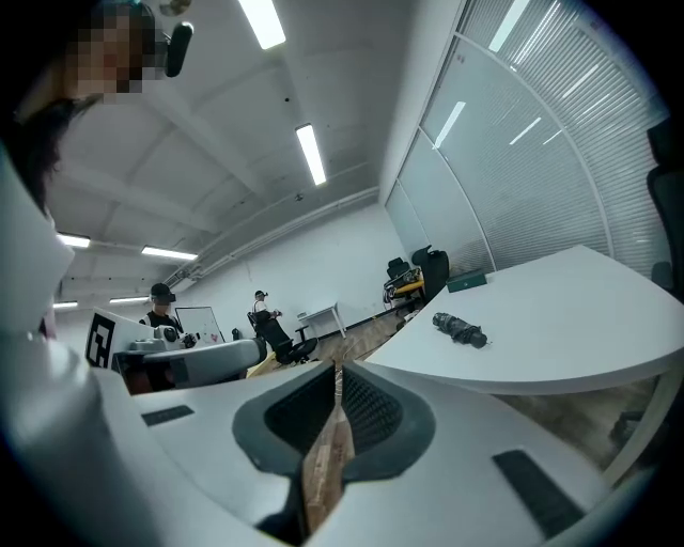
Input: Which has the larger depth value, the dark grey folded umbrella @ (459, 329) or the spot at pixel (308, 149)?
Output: The spot at pixel (308, 149), I'd say.
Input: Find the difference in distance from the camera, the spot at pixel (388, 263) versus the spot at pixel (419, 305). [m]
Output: Just about 1.02 meters.
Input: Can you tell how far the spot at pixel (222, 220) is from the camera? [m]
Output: The camera is 3.25 meters from the spot at pixel (222, 220).
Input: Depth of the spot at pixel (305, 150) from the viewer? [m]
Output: Close to 1.69 meters.
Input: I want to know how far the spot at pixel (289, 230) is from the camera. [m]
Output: Maybe 3.31 meters.
